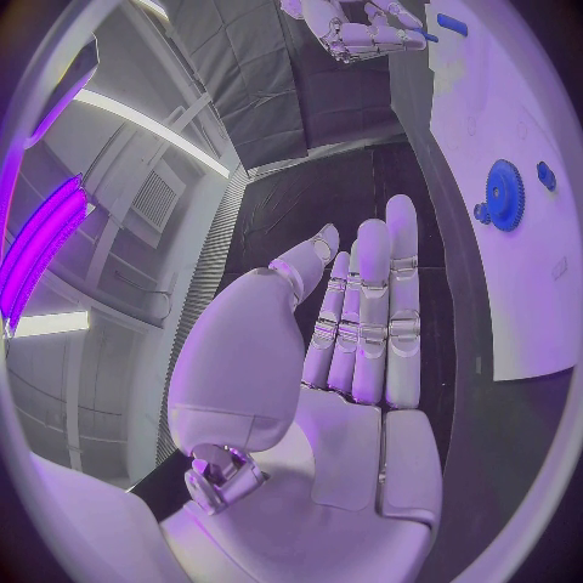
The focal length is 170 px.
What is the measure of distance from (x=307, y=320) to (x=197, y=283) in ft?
3.419

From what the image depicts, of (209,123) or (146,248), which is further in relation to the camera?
(209,123)

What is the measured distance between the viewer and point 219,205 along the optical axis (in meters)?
1.625

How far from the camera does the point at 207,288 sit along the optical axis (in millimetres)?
1183

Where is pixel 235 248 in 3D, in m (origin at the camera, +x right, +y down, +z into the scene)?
(-0.449, -0.273, 1.197)

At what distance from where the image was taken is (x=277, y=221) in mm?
1079

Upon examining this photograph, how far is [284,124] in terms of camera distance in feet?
3.296

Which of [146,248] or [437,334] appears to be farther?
[146,248]

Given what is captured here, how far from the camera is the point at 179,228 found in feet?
5.383

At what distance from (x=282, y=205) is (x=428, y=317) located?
102.9cm

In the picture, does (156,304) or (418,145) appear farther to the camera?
(156,304)

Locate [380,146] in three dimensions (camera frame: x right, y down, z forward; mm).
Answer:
(619, -838, 907)

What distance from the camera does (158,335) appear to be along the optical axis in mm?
1219

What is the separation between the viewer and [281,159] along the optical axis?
4.201 feet

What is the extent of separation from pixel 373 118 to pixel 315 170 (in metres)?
0.532

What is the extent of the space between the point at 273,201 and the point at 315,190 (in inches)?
13.16

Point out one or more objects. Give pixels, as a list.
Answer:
- gear [504,196]

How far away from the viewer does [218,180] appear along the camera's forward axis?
182.8 centimetres
